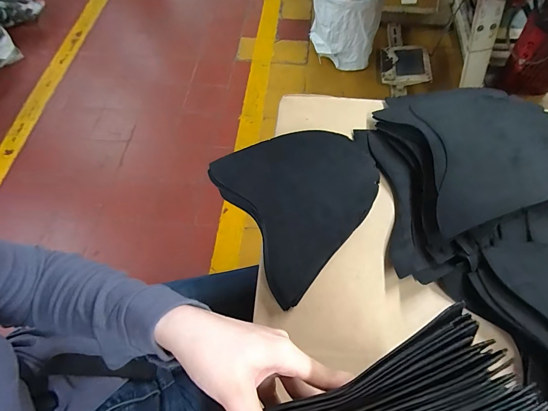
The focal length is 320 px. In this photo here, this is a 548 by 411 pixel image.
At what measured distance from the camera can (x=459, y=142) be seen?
1.583ft

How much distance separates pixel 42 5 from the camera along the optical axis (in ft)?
6.145

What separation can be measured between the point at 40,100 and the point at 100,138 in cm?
36.0

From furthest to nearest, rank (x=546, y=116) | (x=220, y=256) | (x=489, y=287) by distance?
(x=220, y=256)
(x=546, y=116)
(x=489, y=287)

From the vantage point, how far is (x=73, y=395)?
38.3 cm

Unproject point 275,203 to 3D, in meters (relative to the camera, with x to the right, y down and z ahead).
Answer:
(0.004, -0.003, 0.487)

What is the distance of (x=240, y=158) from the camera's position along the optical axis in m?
0.528

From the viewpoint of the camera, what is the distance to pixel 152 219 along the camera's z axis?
54.86 inches

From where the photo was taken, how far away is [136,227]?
1.389 meters

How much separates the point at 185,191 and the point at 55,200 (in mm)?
538

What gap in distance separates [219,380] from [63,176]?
1543mm

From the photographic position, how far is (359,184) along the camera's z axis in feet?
1.522

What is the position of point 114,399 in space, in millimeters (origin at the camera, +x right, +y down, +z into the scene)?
(-188, 230, 400)

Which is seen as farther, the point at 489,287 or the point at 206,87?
the point at 206,87

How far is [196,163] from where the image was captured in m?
1.482

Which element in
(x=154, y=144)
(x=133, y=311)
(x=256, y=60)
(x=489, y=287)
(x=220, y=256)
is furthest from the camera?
(x=256, y=60)

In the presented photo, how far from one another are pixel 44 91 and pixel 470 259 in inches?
75.50

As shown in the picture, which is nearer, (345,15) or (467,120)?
(467,120)

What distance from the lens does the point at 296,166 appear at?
49.8cm

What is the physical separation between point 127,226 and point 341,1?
1330 mm

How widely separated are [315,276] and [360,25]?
4.672 ft

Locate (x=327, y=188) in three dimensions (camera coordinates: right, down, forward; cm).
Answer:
(8.0, -2.5, 46.9)
